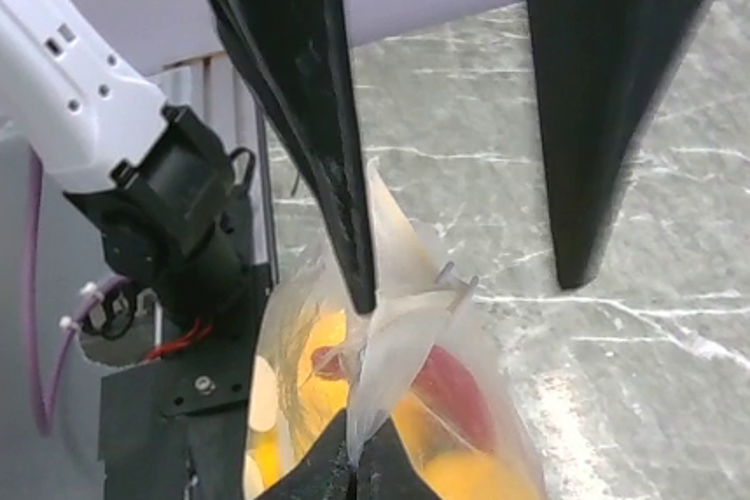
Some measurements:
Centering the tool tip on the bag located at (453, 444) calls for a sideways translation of 3 centimeters right.
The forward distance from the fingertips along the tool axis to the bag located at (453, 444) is 4 centimeters.
